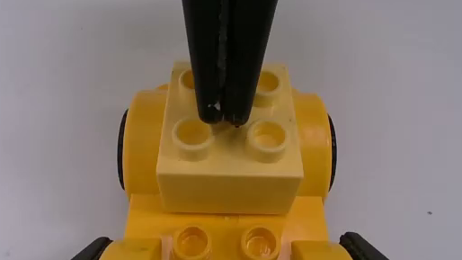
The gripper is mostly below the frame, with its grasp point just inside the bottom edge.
offset fingertips→the pale brick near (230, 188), gripper frame, all three axes
Answer in inches. No need to be exact. 0 inches to the right; 1 inch up; 0 inches back
